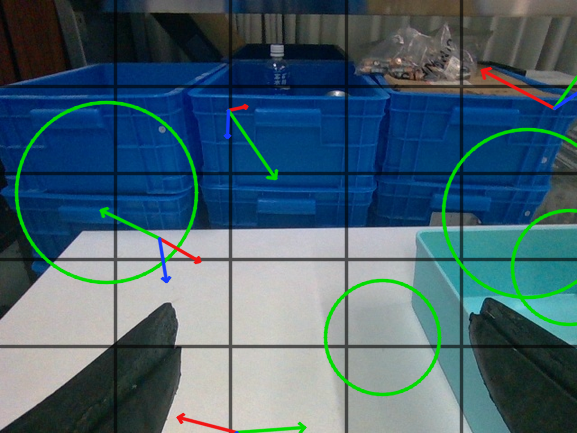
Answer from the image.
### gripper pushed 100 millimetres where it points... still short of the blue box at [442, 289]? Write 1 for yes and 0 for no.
1

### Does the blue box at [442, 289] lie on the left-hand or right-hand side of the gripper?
Right

